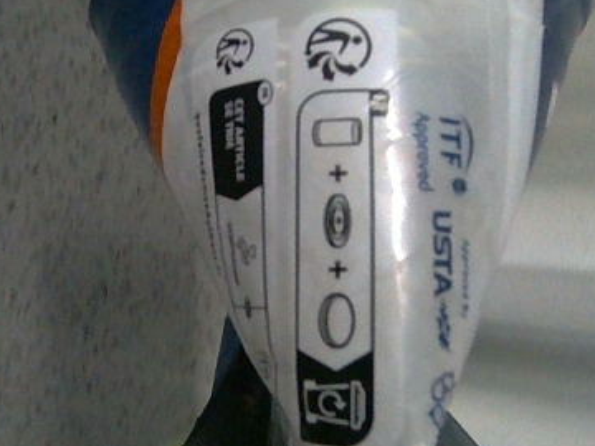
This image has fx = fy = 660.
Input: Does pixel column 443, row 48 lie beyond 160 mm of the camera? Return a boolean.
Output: False
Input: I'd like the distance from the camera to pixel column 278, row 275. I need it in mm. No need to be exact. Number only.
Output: 62
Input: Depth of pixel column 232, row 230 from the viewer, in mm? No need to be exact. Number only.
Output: 66
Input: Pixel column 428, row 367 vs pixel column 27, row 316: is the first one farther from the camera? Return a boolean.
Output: False
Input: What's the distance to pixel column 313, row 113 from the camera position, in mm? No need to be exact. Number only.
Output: 61
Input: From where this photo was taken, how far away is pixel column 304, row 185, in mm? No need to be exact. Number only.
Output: 61
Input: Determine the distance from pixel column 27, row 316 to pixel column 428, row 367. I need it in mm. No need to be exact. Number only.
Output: 146
